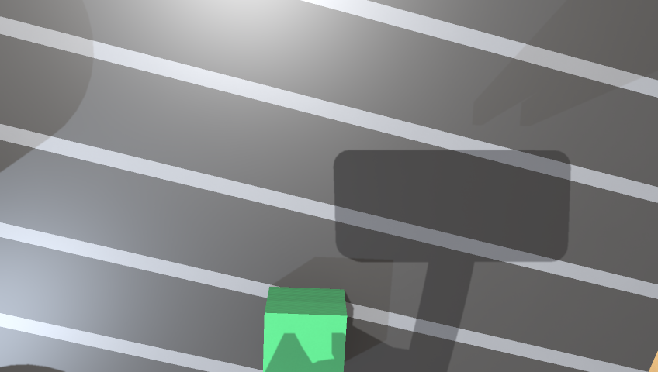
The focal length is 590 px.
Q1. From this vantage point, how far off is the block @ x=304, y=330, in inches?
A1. 10.4in

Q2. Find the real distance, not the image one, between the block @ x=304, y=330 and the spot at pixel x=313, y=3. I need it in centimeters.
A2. 14.5cm

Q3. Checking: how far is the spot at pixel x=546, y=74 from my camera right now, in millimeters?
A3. 266mm

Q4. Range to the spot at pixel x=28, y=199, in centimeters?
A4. 27.5cm

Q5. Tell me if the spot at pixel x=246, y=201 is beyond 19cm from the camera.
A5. Yes

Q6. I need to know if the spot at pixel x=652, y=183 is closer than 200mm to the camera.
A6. No

